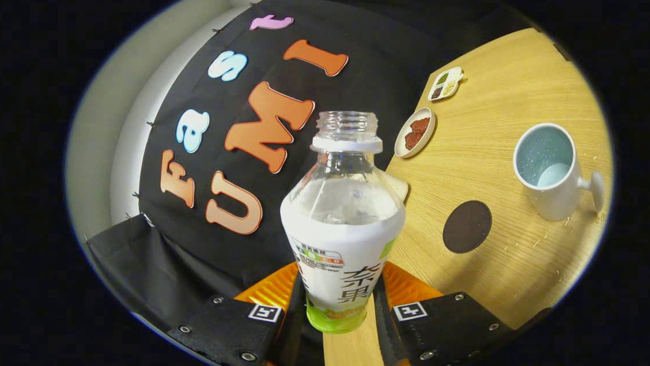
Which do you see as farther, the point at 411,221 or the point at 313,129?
the point at 313,129

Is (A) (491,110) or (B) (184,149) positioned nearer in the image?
(A) (491,110)

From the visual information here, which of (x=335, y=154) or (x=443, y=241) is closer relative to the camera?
(x=335, y=154)

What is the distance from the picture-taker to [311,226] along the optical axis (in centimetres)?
7.4

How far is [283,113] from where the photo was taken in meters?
0.68

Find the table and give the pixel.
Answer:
[501, 110]

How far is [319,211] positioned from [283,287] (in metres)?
0.07

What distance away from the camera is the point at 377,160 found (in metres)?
0.71

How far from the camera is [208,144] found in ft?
2.33

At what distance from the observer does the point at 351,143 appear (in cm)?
7.6

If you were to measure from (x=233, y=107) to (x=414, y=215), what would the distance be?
804 millimetres

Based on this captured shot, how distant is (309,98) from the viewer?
0.67m

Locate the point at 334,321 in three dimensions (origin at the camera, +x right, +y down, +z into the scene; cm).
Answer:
(0.5, 13.3, 11.6)

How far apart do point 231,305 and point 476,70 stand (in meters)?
0.79

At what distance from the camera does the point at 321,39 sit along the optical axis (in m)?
0.62

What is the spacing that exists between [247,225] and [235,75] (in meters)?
0.78

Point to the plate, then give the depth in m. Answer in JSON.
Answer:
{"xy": [415, 132], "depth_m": 0.544}

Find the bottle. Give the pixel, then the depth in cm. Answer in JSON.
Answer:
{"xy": [343, 219], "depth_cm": 7.3}

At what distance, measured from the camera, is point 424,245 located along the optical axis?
0.31 meters

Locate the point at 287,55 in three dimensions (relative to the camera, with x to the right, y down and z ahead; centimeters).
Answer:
(-17.9, -64.3, 63.8)
